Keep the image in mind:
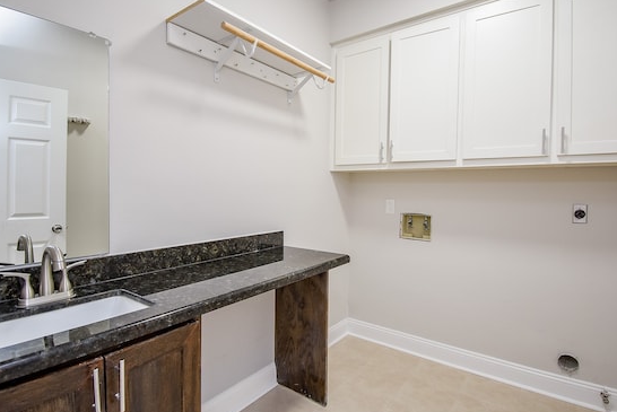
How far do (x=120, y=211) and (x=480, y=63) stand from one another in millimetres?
2139

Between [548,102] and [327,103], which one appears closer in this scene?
[548,102]

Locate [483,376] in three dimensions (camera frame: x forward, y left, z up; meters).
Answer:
(2.19, -1.20, -1.17)

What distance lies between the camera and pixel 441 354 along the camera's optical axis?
7.81 feet

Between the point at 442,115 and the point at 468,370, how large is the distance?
1781 mm

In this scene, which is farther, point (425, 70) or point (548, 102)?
point (425, 70)

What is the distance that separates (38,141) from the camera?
1222 millimetres

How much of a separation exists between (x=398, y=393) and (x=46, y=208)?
6.79 ft

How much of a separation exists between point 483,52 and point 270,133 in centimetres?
141

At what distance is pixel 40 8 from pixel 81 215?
30.1 inches

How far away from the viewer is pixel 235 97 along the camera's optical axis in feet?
6.15

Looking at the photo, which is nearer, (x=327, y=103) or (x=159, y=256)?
(x=159, y=256)

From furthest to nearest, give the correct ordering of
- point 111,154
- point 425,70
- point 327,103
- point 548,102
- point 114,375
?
point 327,103 → point 425,70 → point 548,102 → point 111,154 → point 114,375

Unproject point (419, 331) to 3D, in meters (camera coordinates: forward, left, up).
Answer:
(2.50, -0.87, -0.97)

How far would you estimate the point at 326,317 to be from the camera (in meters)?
1.85

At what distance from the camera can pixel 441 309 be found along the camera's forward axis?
2.40 metres

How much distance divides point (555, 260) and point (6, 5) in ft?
9.49

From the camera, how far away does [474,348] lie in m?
2.26

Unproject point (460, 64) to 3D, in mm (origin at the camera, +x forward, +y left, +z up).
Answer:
(2011, -971, 901)

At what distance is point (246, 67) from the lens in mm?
1870

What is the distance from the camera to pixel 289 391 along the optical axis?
6.80ft

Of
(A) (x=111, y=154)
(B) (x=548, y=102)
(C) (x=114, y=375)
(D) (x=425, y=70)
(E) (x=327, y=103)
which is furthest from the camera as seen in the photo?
(E) (x=327, y=103)

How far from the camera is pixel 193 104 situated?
1672mm
